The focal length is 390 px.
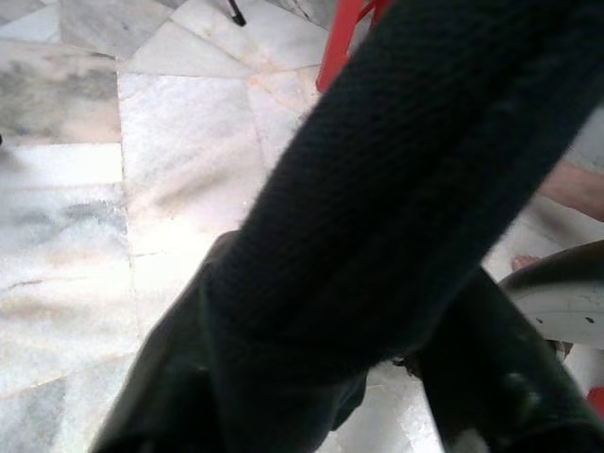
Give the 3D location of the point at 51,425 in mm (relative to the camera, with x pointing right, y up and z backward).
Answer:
(-428, -330, -630)

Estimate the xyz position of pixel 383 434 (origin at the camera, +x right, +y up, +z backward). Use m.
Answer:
(0.127, -0.349, -0.640)

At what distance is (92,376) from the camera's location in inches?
26.14

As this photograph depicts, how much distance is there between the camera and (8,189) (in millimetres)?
812

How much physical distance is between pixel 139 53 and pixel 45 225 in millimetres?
510

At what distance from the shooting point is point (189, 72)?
0.974 metres

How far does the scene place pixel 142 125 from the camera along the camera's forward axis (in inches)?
35.33

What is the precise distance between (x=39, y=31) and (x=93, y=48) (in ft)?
0.541

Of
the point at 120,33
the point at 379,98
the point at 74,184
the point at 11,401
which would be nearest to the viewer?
the point at 379,98

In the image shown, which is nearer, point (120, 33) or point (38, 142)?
point (38, 142)

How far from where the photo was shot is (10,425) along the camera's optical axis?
2.059 ft

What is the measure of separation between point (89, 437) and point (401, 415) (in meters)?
0.524

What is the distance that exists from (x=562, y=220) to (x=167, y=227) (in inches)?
34.43

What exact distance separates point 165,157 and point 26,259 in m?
0.343

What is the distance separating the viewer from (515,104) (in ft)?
0.201

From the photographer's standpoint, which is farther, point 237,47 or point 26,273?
point 237,47

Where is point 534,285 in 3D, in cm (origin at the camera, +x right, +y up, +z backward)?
(19.6, -5.0, -32.8)

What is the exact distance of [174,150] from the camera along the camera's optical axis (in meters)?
0.872

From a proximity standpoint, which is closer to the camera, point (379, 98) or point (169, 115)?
point (379, 98)

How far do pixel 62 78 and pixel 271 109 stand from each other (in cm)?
53.2

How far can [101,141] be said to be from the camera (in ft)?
2.867

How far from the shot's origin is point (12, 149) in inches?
33.61

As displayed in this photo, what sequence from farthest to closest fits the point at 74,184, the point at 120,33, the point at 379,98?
the point at 120,33, the point at 74,184, the point at 379,98
